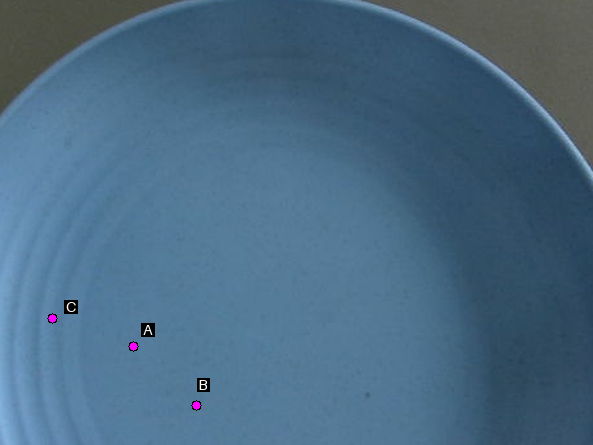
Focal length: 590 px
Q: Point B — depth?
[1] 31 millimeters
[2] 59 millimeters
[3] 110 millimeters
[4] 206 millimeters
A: [4] 206 millimeters
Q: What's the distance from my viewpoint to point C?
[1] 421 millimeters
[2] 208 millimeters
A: [2] 208 millimeters
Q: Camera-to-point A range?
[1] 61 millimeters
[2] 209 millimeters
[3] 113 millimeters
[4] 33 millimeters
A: [2] 209 millimeters
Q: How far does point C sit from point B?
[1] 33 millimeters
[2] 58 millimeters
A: [2] 58 millimeters
